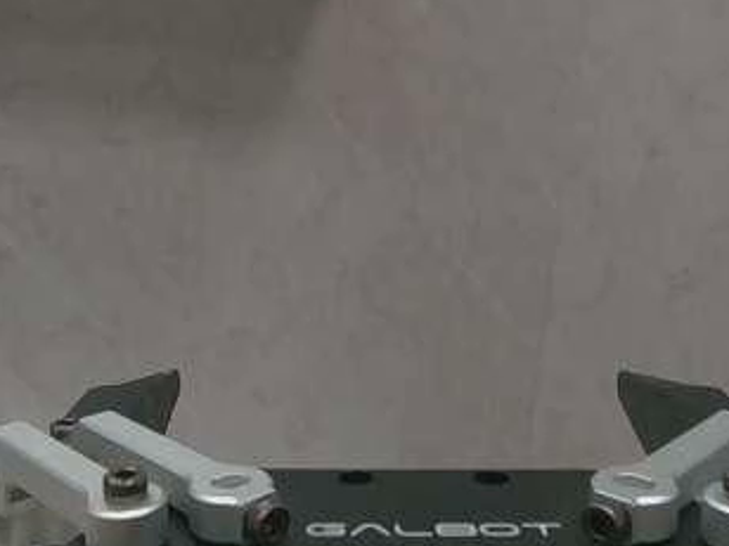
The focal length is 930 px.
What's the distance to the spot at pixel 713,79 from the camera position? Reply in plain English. Relative to the camera, the spot at pixel 713,79 sits at a depth of 22.7 inches.
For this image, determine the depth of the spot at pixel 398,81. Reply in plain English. The camera is separated from the spot at pixel 398,81 by 22.1 inches.
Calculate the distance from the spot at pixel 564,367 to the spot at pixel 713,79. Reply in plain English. The spot at pixel 564,367 and the spot at pixel 713,79 sit about 8.2 inches from each other.
